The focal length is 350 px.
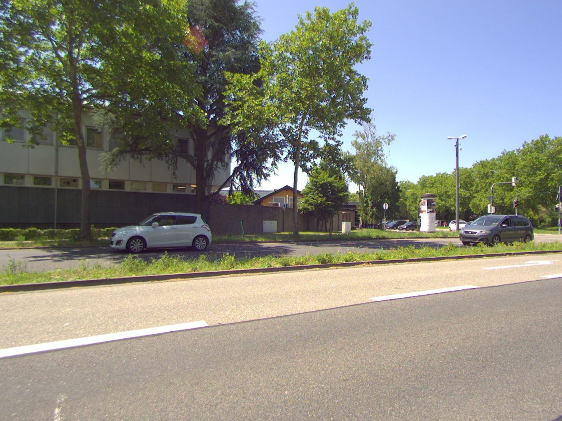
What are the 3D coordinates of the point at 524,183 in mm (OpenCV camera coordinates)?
(44369, -4755, 65449)

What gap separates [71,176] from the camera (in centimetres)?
2403

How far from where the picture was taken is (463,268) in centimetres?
981

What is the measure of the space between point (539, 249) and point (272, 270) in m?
13.4

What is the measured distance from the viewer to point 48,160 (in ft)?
75.2

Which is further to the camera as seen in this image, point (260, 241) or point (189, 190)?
point (189, 190)

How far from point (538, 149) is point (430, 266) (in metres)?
67.7

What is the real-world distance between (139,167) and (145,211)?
317cm

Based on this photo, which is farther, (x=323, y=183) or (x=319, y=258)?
(x=323, y=183)

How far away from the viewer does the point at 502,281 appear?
788 cm

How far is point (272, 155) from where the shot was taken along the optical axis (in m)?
20.6

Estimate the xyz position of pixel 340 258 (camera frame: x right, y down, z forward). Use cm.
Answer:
(180, 138, 1069)

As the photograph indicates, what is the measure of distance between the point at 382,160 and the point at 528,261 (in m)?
30.3

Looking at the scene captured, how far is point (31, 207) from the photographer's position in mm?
22827

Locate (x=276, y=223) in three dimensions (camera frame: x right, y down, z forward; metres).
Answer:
(-0.46, 1.18, 33.71)

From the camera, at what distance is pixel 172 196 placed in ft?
90.1

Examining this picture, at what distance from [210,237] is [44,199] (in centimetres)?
1562

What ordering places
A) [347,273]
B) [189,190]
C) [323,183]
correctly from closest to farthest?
[347,273]
[189,190]
[323,183]

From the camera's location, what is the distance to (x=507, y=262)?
1118 centimetres

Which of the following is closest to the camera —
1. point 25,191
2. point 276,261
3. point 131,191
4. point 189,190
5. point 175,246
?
point 276,261

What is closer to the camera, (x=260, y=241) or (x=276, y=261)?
(x=276, y=261)

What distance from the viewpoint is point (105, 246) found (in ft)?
46.2

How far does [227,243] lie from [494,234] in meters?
14.1
